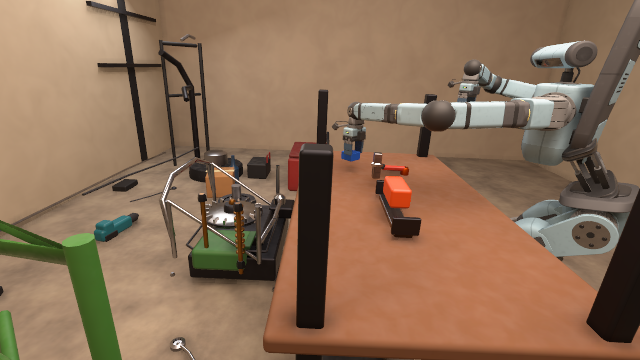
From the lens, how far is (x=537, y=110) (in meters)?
1.044

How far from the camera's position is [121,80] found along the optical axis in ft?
11.792

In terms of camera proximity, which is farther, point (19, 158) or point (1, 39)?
point (19, 158)

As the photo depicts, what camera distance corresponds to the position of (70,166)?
9.575 feet

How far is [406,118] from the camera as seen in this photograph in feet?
3.540

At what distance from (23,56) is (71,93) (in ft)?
1.631

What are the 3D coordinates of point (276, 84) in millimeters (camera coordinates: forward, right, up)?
(4632, -629, 1381)

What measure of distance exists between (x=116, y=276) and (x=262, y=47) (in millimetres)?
3534

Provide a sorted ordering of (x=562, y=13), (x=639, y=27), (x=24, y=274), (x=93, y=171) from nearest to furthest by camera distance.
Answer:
(x=639, y=27) < (x=24, y=274) < (x=93, y=171) < (x=562, y=13)

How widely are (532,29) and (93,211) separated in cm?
556.8

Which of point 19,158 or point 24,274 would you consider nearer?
point 24,274

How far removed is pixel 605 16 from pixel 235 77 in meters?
4.594

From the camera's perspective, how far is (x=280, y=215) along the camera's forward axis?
2.366 meters

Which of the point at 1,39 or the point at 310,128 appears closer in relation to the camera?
the point at 1,39

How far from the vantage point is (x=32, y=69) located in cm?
249.9

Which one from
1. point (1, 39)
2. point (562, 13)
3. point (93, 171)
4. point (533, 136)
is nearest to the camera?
point (533, 136)

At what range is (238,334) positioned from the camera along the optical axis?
156.6 centimetres

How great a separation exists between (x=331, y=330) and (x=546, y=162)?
3.827 feet

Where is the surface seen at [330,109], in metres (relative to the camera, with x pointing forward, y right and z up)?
(4.737, 0.155, 1.043)

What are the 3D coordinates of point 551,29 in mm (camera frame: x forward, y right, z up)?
(4326, 3127, 2033)

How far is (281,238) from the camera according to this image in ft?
7.014

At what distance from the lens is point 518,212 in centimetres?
307.8

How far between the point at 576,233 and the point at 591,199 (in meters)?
0.136
